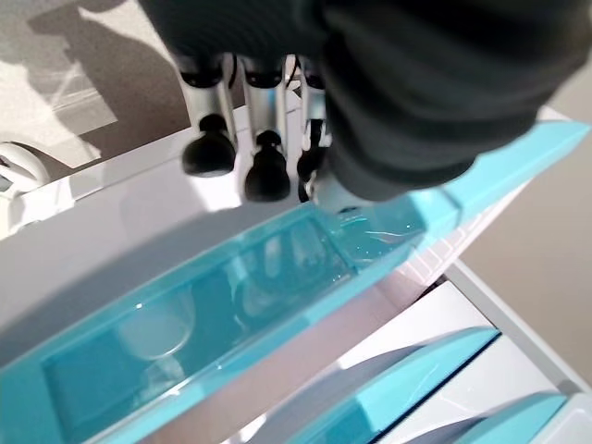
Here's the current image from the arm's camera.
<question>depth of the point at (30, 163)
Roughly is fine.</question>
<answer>51 centimeters.</answer>
